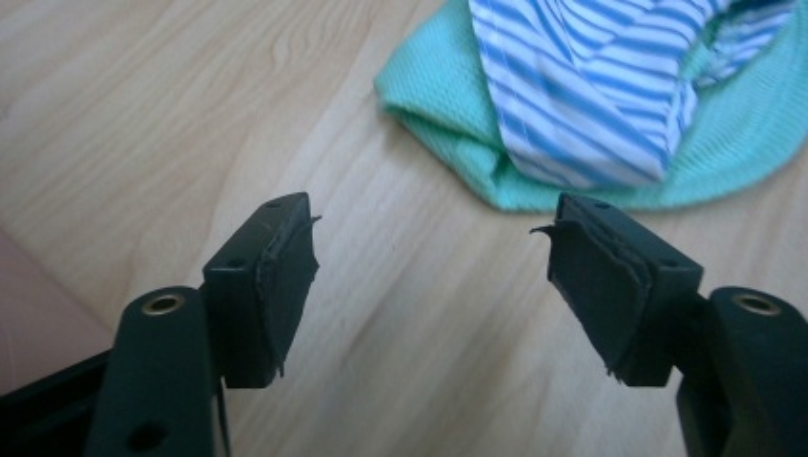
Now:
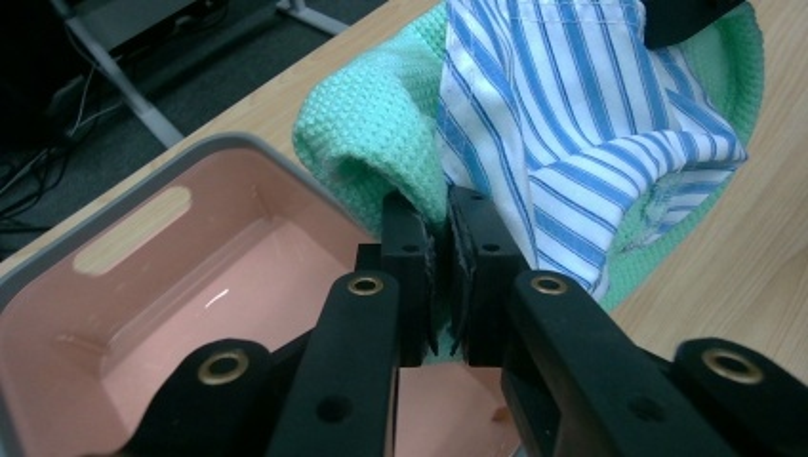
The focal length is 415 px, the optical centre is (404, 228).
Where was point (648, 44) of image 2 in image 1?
moved
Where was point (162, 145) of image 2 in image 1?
out of view
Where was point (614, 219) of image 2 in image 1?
moved
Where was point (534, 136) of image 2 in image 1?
moved
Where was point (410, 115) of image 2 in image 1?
moved
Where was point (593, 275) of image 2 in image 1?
moved
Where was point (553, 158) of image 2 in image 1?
moved
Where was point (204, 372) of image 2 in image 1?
on the gripper
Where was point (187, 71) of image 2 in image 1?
out of view
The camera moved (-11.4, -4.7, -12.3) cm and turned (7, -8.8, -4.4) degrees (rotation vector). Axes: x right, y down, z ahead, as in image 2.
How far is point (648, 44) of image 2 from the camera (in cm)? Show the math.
Same point in image 1: it moved, so can't triangulate
Depth by eye: about 12.5 cm
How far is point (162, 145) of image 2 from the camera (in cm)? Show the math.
Same point in image 1: out of view, so can't triangulate
Depth by eye: about 143.3 cm
